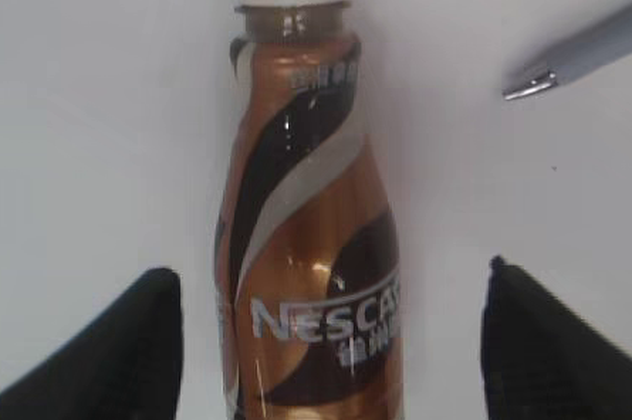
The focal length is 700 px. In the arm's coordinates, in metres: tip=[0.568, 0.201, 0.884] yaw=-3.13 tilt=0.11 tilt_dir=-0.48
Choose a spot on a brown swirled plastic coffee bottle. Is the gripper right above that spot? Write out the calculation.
Brown swirled plastic coffee bottle: pixel (306, 237)
Where the gripper would land: (357, 156)
Error right in the image ~ -0.013 m
Error up in the image ~ -0.020 m
Image right, in the arm's axes = (cos(yaw), sin(yaw)) = (cos(-3.13), sin(-3.13)) = (-1.000, -0.012)
Image up, in the arm's axes = (-sin(yaw), cos(yaw)) = (0.012, -1.000)
Move = error right * image right + error up * image up = -0.013 * (-1.000, -0.012) + (-0.020) * (0.012, -1.000) = (0.013, 0.020) m
Target = tip + move = (0.568, 0.201) + (0.013, 0.020) = (0.581, 0.221) m
Distance to move = sqrt(0.013**2 + 0.020**2) = 0.024 m
Lined up (within 0.02 m)? 0.024 >= 0.02, so no
